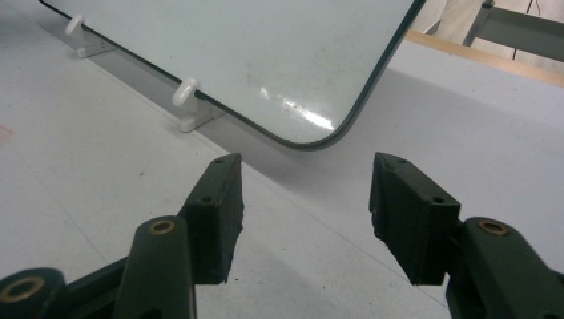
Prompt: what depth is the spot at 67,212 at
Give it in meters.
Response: about 0.167m

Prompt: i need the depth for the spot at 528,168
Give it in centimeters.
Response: about 21.5cm

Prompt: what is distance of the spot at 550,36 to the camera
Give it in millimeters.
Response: about 1239mm

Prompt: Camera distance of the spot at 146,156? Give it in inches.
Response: about 7.9in

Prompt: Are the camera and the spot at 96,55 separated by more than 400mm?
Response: nope

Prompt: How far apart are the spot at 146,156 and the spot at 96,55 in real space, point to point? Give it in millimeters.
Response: about 173mm

